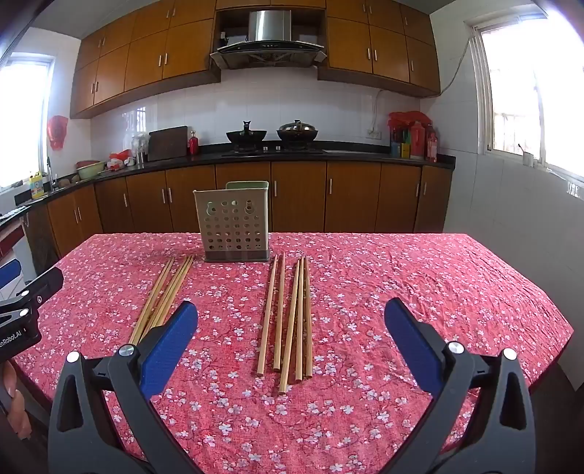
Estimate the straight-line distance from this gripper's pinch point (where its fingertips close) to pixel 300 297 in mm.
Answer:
208

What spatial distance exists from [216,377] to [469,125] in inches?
84.85

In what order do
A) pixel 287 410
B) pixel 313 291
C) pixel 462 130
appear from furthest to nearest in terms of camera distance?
pixel 462 130 > pixel 313 291 > pixel 287 410

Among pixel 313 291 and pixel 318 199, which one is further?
pixel 318 199

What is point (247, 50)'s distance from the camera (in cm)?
121.7

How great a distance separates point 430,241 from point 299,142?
4.527 feet

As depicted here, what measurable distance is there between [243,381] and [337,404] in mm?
100

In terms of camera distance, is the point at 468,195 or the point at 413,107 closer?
the point at 468,195

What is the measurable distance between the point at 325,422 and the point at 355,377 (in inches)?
2.48

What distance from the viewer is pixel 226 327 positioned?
0.27 metres

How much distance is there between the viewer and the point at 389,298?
0.33 metres

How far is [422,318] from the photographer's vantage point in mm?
276

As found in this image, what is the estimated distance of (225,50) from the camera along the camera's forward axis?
46.58 inches

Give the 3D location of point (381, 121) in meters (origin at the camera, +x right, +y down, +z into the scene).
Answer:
(0.898, -1.148, 1.908)

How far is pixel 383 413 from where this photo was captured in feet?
0.52

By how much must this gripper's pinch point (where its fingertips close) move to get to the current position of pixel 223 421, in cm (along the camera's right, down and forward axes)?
(-6.6, 13.8, 2.3)

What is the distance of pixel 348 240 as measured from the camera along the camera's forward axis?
53.5 centimetres

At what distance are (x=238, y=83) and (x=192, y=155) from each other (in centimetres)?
78.9

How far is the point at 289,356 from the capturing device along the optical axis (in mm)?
230

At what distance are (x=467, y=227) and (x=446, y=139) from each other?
83.9cm

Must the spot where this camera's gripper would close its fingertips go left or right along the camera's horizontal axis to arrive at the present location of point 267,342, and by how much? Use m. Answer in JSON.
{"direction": "left", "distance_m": 0.031}

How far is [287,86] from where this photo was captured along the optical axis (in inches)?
68.13

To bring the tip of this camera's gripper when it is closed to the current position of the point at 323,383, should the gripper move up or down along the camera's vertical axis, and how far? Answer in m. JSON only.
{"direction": "down", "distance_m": 0.118}

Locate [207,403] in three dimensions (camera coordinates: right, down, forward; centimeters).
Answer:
(-8.5, 16.7, 16.9)

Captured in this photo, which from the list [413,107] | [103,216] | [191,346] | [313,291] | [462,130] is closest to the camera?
[191,346]

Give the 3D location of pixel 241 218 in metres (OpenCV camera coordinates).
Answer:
(-0.091, -0.033, 0.398)

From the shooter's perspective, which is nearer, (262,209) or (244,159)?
(262,209)
